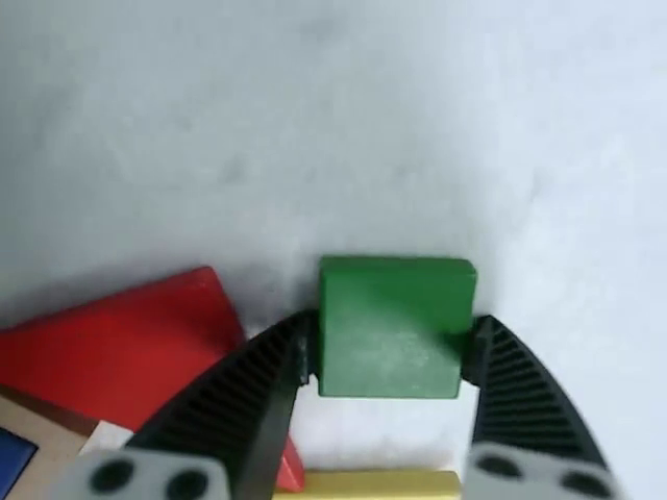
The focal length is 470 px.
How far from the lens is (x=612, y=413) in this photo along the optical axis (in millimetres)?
141

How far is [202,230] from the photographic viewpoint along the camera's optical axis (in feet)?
0.37

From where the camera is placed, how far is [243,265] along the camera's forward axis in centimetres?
11.6

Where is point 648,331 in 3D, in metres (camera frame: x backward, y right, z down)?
(-0.128, 0.083, 0.022)

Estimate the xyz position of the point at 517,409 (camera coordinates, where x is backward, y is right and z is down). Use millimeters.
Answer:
(-90, 33, 31)

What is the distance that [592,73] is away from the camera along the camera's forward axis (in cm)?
9.9

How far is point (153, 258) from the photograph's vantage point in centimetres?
11.6

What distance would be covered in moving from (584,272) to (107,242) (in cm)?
11.8

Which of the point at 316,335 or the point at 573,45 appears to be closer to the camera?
the point at 573,45

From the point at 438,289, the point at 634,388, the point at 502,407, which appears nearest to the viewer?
the point at 502,407

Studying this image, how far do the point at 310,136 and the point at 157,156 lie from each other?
0.04 metres

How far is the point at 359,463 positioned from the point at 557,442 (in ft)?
0.28

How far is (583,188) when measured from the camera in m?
0.11

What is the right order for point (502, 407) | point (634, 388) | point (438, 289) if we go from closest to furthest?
point (502, 407)
point (438, 289)
point (634, 388)

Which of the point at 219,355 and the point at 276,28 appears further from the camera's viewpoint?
the point at 219,355

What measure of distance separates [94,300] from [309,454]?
82mm

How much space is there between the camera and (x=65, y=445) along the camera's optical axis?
125mm

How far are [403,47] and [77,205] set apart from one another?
0.08 m

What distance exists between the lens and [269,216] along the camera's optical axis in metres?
0.11

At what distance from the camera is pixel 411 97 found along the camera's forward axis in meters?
0.10

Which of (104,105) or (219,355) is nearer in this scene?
(104,105)

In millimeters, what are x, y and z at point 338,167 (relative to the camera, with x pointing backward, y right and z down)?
(-106, -1, -19)

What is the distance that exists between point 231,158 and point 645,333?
0.12 meters
